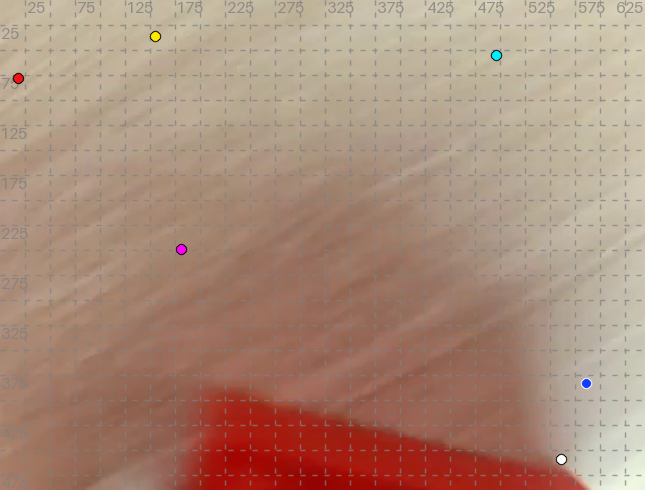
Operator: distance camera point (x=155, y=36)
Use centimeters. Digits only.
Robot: 9
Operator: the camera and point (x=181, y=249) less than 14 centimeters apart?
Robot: yep
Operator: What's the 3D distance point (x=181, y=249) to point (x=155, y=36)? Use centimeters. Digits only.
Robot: 3
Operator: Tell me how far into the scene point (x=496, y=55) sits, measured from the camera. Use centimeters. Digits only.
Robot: 10
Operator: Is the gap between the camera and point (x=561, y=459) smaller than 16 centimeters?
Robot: yep
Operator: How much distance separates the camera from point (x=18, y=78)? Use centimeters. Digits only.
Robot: 9
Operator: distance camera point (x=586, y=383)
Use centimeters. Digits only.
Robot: 11
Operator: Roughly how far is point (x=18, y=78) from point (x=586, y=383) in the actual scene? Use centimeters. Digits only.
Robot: 10
